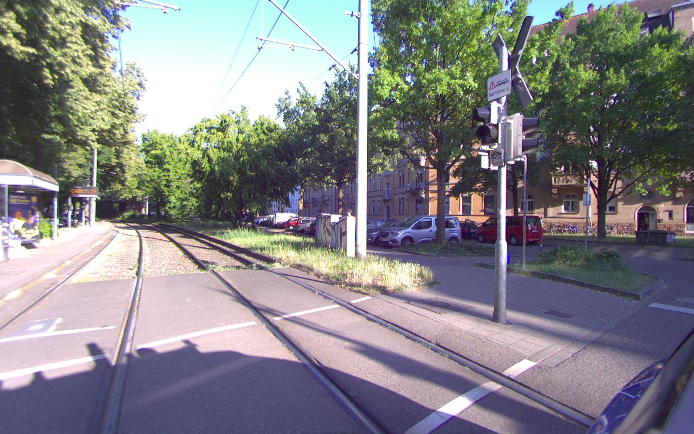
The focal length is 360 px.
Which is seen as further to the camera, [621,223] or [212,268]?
[621,223]

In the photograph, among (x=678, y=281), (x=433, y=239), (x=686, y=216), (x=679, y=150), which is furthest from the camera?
(x=686, y=216)

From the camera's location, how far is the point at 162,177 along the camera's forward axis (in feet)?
162

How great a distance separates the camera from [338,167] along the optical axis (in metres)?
23.5

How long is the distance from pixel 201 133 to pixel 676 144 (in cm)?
2883

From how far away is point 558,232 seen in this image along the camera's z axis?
102 feet

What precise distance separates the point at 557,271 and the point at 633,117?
72.8 feet

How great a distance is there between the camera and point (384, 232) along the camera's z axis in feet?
59.3

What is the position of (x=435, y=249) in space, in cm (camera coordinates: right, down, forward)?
(380, 142, 1459)

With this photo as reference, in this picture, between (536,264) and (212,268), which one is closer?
(212,268)

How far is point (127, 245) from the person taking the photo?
18940 millimetres

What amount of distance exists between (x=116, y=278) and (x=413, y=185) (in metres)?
40.4

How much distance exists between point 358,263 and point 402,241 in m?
9.09

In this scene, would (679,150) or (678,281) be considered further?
(679,150)

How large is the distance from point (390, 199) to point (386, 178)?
351 cm

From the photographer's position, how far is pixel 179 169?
168ft

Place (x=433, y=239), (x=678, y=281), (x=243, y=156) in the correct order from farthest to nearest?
(x=243, y=156)
(x=433, y=239)
(x=678, y=281)

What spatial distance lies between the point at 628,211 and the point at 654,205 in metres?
1.89

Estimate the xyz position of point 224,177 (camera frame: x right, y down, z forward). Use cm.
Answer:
(-841, -243, 2551)

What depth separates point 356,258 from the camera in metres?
9.77

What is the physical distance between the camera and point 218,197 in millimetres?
32183

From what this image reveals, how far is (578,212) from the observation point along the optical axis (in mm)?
34975

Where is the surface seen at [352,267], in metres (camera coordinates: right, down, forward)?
(0.25, 1.24, 8.45)
